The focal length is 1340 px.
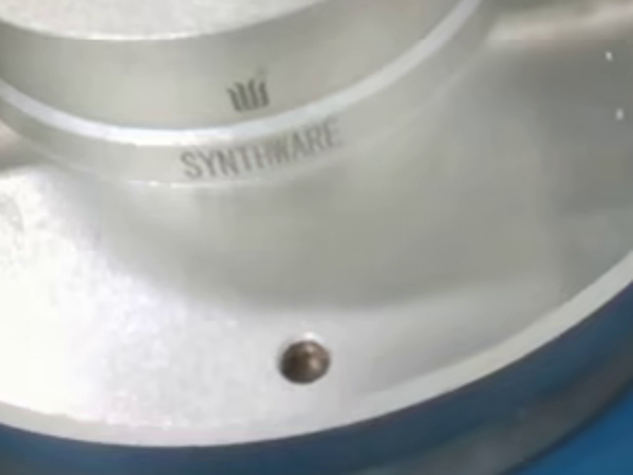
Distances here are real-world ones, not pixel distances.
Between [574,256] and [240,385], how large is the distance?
40mm

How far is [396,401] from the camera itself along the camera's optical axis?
145 mm

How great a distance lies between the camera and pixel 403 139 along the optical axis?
162 millimetres

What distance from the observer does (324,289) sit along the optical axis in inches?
6.03

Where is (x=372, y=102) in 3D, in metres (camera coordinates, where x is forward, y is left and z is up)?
(0.158, -0.007, 0.016)

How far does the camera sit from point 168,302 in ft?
0.51

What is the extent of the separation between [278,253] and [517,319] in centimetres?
2.8

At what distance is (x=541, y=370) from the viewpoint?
154mm

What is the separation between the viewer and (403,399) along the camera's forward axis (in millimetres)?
145

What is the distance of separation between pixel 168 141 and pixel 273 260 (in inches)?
0.74

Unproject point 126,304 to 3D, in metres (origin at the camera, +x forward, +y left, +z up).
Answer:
(0.155, 0.022, -0.008)

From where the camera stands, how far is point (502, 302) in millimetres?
150

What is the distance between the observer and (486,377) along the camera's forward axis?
146mm

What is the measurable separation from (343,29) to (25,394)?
0.178 ft

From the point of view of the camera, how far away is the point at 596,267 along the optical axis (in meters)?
0.15

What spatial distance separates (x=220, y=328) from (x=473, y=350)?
0.093 feet

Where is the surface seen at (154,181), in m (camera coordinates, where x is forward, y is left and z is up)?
(0.163, 0.020, 0.007)

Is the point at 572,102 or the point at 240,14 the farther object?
the point at 572,102

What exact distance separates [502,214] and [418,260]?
0.01 m
